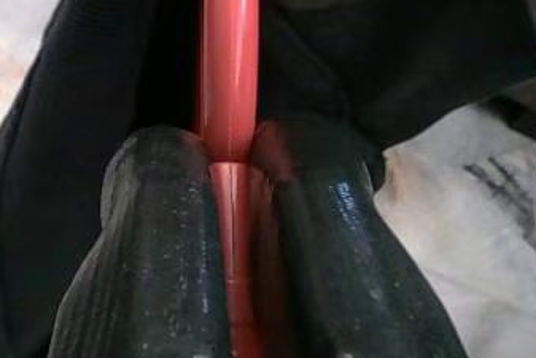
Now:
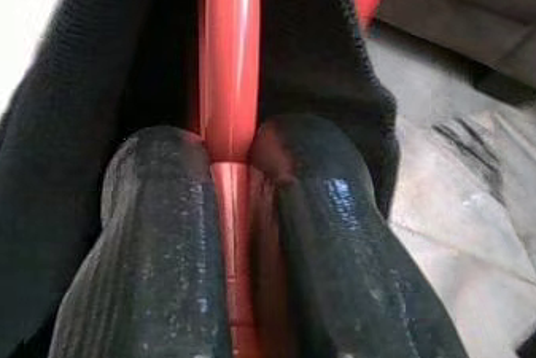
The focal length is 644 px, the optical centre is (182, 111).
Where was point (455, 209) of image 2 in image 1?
[486, 253]
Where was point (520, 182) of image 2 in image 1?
out of view
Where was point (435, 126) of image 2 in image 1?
[465, 165]
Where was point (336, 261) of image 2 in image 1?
on the gripper
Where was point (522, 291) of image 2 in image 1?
out of view
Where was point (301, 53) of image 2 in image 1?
moved
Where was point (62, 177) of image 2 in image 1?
moved
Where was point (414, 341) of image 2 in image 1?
on the gripper
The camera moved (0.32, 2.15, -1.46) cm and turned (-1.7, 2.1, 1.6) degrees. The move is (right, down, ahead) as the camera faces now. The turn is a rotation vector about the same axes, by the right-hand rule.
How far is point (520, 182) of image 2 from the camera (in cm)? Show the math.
Same point in image 1: out of view, so can't triangulate
Depth by eye ≈ 126.0 cm
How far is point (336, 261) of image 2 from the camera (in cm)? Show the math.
Same point in image 1: it moves with the camera, so can't triangulate
Depth by eye ≈ 6.3 cm
